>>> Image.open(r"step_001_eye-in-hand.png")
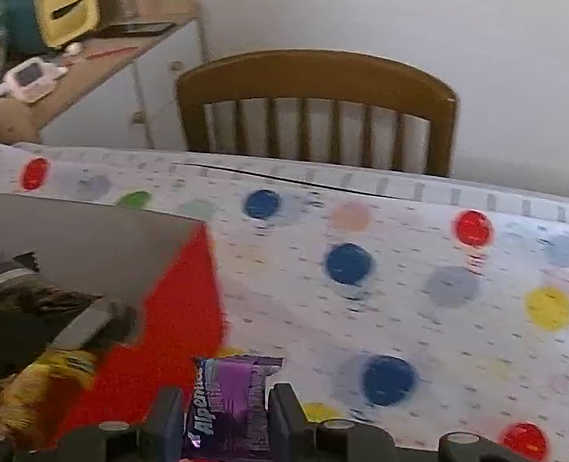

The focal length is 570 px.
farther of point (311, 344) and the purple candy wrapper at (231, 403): point (311, 344)
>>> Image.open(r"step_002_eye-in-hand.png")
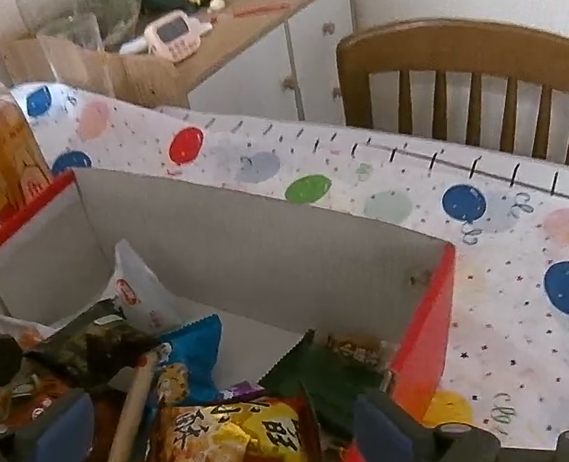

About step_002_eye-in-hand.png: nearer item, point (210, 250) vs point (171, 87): point (210, 250)
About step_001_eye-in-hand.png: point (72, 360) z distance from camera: 0.330 m
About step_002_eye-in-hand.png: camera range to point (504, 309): 0.373 m
